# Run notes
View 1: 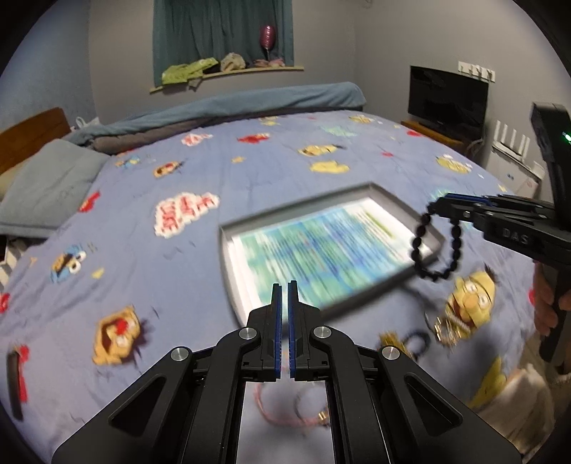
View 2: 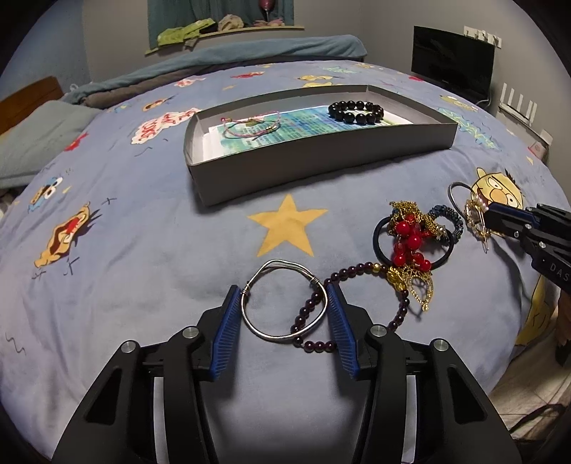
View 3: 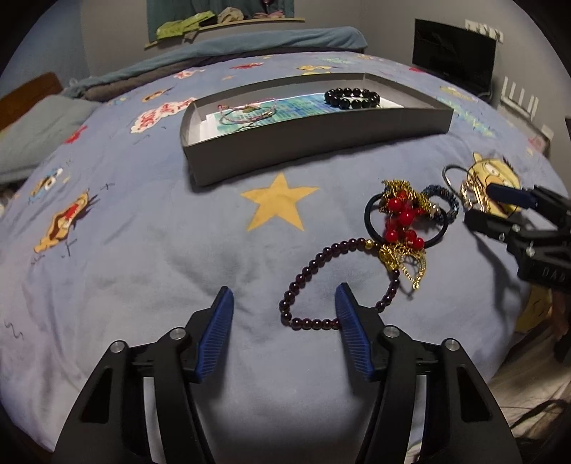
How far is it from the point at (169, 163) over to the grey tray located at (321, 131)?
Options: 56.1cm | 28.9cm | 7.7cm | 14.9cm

14.9cm

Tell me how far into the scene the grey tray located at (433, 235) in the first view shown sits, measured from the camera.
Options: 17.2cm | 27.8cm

27.8cm

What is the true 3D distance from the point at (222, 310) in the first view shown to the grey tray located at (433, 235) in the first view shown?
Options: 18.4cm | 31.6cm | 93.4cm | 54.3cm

31.6cm

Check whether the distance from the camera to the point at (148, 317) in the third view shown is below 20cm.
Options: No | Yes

Yes

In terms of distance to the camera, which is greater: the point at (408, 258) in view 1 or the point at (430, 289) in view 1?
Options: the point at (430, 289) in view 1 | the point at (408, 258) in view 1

the point at (408, 258) in view 1

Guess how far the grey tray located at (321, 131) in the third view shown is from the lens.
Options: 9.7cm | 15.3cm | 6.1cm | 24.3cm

15.3cm

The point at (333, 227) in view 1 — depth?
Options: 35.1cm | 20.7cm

35.1cm

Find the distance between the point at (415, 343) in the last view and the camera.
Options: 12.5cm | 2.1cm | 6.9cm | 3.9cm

6.9cm

